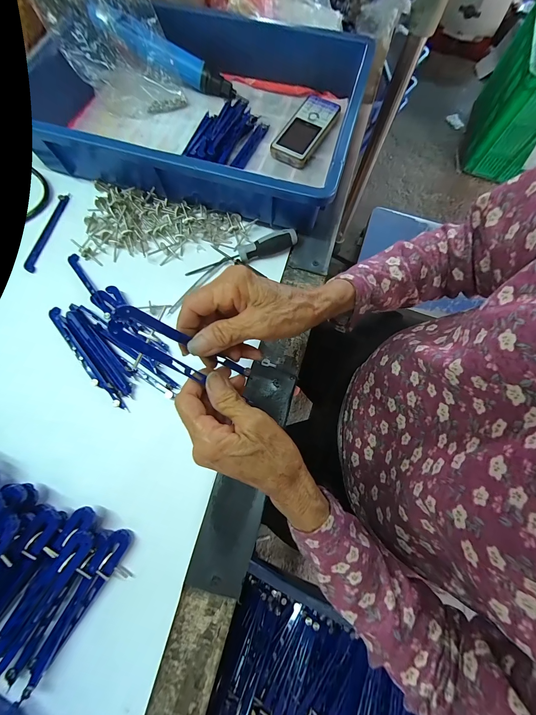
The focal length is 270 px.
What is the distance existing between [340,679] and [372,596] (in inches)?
10.33

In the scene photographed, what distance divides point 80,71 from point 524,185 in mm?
579

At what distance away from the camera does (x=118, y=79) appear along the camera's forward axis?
16.08 inches

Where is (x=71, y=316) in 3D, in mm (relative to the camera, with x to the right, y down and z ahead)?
(-226, -47, 312)

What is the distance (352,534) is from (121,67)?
0.661 m

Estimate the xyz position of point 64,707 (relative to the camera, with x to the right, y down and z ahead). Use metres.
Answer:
(-0.168, 0.288, 0.224)

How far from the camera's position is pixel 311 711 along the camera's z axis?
302 mm

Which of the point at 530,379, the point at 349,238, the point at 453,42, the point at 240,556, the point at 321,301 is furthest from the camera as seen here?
the point at 453,42

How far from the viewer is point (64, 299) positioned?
0.337 m

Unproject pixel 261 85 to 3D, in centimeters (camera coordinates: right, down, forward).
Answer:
(-1.0, -44.6, 44.5)

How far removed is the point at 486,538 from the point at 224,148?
0.502 meters

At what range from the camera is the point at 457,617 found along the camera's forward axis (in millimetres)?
221

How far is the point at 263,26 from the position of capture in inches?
15.51

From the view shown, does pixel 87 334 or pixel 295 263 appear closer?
pixel 87 334

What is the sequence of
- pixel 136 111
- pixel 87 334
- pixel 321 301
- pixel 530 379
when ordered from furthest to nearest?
pixel 136 111 > pixel 87 334 > pixel 321 301 > pixel 530 379

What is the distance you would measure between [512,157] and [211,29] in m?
1.478

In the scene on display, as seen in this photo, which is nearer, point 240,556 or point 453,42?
point 240,556

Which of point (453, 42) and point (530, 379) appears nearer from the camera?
point (530, 379)

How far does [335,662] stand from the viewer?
0.342m

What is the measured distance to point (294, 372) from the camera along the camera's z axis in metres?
0.313

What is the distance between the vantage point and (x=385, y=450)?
0.271 metres

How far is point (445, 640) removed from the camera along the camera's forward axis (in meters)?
0.195

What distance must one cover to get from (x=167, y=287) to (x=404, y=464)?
12.82 inches
